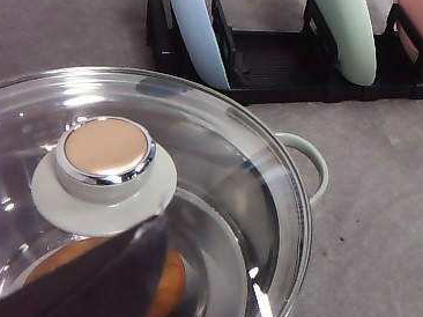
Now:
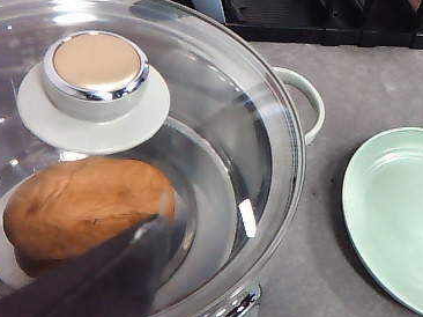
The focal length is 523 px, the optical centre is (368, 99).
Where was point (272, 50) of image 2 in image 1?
[276, 111]
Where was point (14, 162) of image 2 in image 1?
[24, 247]
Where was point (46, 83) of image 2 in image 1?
[58, 171]
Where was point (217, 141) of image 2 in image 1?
[225, 209]
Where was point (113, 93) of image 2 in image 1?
[122, 176]
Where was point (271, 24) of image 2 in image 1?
[273, 87]
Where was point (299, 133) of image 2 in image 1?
[303, 195]
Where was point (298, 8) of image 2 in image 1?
[300, 68]
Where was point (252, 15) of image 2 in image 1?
[255, 79]
